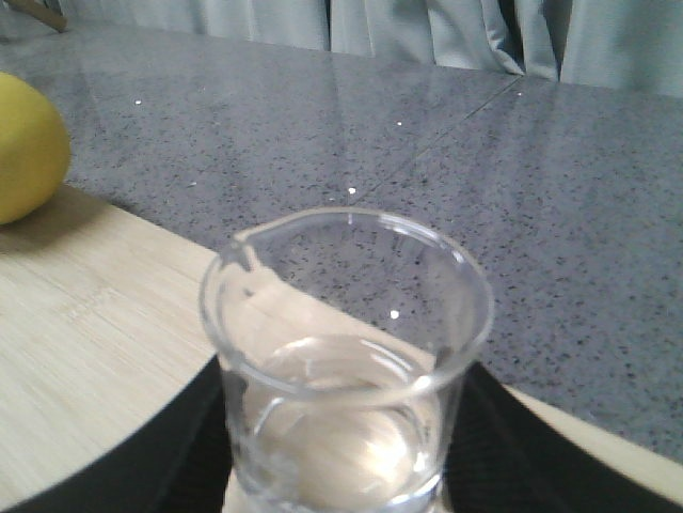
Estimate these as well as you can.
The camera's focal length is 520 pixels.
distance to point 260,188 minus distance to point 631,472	17.2 cm.
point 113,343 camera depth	16.9 cm.
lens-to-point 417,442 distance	7.8 cm.
